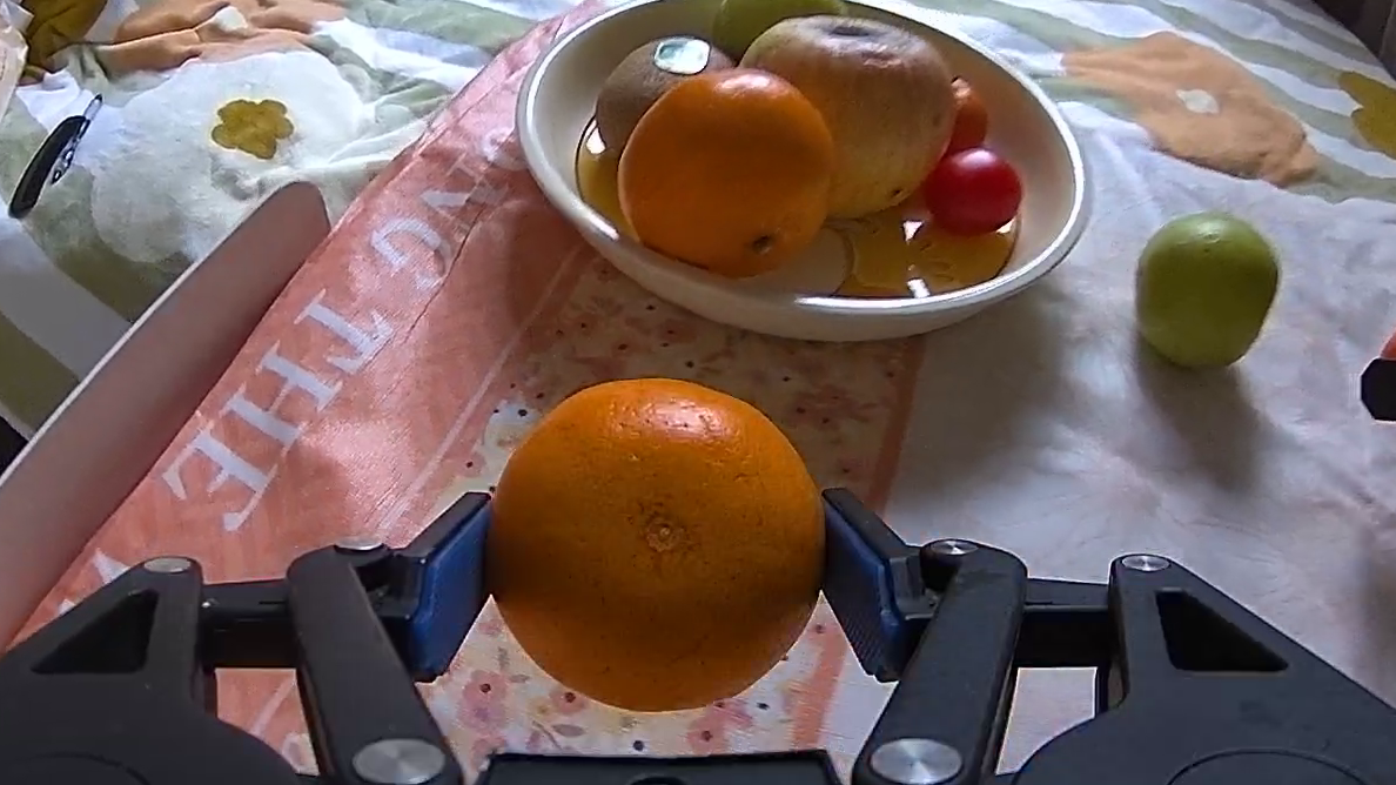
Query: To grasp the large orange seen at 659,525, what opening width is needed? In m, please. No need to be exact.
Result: Best guess: 0.05 metres.
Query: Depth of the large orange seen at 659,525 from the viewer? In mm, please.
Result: About 119 millimetres.
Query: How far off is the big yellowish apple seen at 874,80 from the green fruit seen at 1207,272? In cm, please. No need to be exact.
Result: Looks like 12 centimetres.
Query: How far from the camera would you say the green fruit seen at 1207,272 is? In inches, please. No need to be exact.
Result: Its depth is about 9 inches.
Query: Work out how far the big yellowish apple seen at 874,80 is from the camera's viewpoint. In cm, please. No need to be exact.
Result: The depth is 25 centimetres.
